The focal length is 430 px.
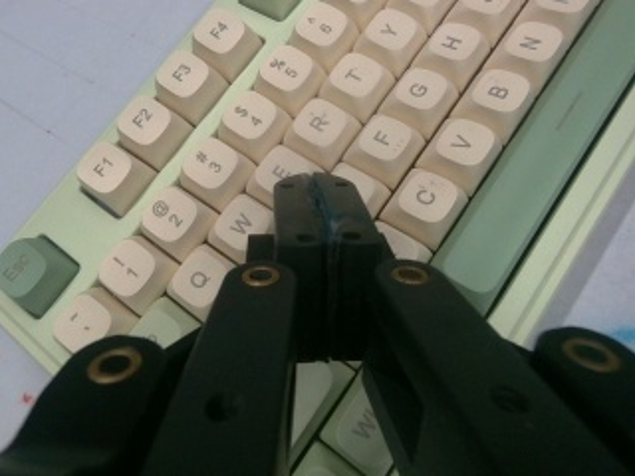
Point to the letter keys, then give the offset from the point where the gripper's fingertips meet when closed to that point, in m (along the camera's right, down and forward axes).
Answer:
[383,139], offset (0.024, -0.027, 0.032)

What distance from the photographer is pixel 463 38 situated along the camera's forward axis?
0.145 m

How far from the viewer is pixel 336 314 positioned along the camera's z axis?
0.090 meters

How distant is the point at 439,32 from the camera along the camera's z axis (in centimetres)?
15.0

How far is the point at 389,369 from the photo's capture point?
0.081 m

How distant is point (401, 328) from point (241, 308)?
0.025 m

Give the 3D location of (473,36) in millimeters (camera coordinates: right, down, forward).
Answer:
(51, -66, 144)

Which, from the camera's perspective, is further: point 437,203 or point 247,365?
point 437,203

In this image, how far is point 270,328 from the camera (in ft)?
0.211

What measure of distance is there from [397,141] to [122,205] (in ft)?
0.317

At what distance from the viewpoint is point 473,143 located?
0.129 metres

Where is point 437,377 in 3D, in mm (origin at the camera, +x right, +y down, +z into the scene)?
(15, 18, 57)

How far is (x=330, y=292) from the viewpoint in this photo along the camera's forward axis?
8.9 centimetres

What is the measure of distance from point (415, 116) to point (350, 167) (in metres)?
0.026

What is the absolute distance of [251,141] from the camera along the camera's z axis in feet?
0.491

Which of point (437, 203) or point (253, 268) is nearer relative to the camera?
point (253, 268)

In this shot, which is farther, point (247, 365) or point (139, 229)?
point (139, 229)

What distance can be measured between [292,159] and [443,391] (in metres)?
0.109
